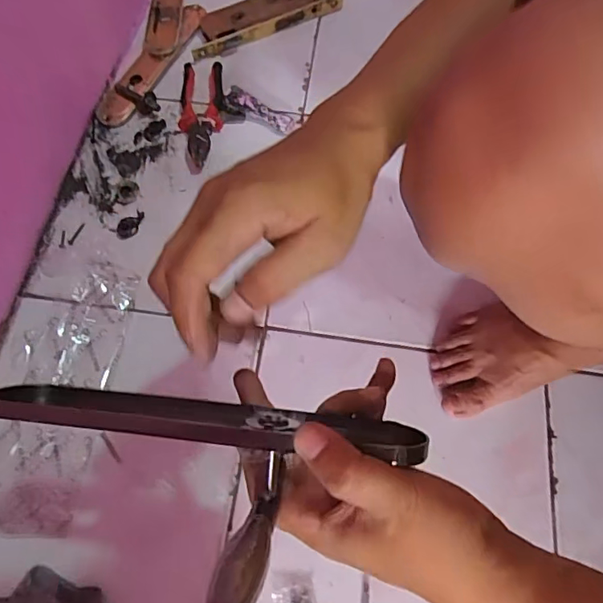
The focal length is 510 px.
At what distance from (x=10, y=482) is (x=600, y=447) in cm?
56.7

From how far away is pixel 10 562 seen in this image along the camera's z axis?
0.47 metres

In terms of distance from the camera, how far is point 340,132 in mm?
256

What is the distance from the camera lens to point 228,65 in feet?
2.27

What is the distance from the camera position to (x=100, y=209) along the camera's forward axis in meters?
0.61

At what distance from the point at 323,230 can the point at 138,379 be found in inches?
14.73

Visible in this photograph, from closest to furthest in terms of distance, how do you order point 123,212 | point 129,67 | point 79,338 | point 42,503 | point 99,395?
1. point 99,395
2. point 42,503
3. point 79,338
4. point 123,212
5. point 129,67

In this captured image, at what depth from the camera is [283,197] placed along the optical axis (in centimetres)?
23.1

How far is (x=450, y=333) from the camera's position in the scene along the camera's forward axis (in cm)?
54.3

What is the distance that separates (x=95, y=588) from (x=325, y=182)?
429 millimetres

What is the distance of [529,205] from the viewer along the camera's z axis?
0.625 ft

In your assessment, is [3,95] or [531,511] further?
[3,95]

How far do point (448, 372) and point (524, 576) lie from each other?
291 mm

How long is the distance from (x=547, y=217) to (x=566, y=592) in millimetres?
180

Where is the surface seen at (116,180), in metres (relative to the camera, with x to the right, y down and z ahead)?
(-0.232, -0.154, 0.626)

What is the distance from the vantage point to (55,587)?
1.501ft

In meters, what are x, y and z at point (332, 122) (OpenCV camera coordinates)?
(0.017, -0.097, 0.267)

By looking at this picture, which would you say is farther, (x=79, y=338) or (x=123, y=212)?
(x=123, y=212)

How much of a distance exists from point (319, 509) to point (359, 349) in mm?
295

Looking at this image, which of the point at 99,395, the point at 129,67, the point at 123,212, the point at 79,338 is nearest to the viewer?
the point at 99,395

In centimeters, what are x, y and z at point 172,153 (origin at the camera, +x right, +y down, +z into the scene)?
(-16.7, -19.3, 64.3)

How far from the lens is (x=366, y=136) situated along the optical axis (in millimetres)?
261
